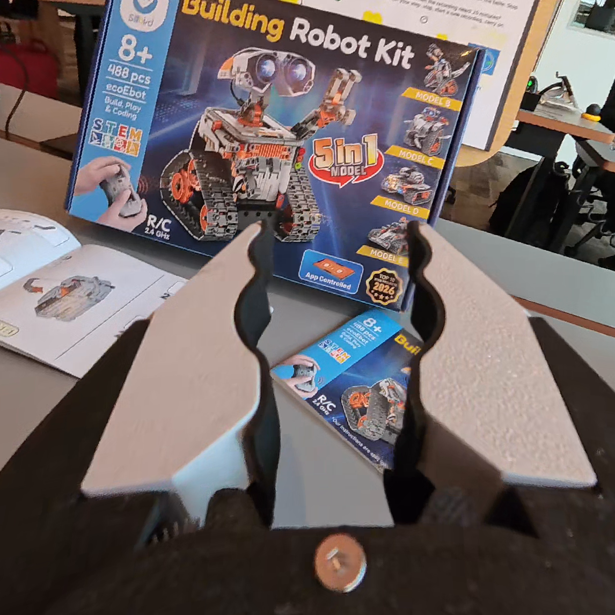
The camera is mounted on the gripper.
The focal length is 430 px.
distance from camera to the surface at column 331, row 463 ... 27.1cm
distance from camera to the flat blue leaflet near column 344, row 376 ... 32.4cm
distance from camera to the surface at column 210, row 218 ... 37.9cm
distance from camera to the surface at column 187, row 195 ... 37.9cm
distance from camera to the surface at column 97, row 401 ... 8.0cm
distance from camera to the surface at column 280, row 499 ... 25.1cm
